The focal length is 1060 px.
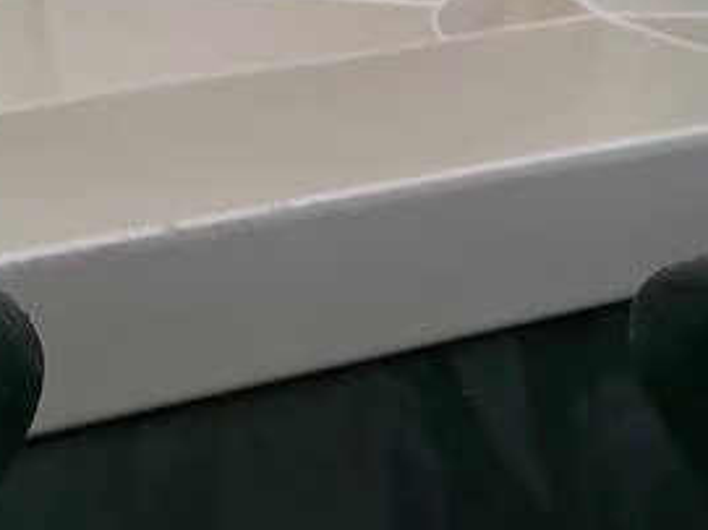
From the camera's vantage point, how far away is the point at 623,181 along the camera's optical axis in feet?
0.575

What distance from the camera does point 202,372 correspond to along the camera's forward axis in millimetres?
171

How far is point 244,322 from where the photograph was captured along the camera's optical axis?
168mm

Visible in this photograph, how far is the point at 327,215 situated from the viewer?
160 mm

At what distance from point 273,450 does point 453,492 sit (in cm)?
2.8

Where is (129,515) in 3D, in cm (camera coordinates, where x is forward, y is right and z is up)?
(15.6, -3.3, -3.7)

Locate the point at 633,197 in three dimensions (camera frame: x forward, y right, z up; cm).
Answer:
(17.8, 4.5, 1.2)

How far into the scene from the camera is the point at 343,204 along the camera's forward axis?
0.160m

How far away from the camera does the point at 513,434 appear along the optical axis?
0.172 metres

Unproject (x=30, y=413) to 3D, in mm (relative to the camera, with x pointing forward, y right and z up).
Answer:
(94, -29, -13)

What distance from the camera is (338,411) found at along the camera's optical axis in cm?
17.5

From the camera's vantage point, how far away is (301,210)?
15.8cm

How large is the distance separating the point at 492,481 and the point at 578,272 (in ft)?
0.138

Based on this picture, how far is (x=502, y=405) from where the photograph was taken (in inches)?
6.96
